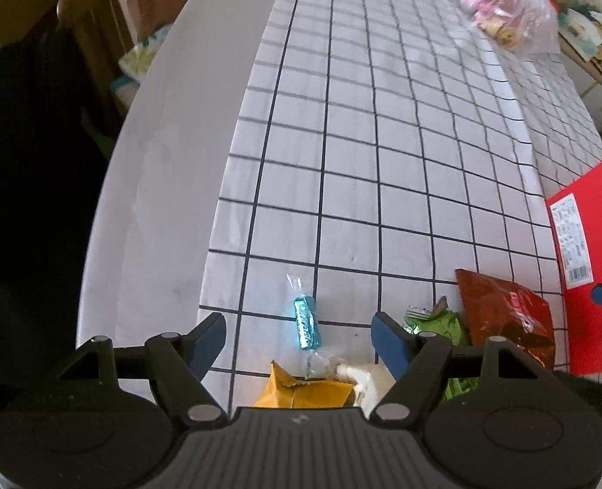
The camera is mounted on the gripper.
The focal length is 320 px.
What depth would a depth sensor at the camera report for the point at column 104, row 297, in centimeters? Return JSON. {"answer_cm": 18.3}
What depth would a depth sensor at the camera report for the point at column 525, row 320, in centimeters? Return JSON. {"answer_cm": 18.2}
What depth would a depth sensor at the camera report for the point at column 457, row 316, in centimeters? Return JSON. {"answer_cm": 20.6}
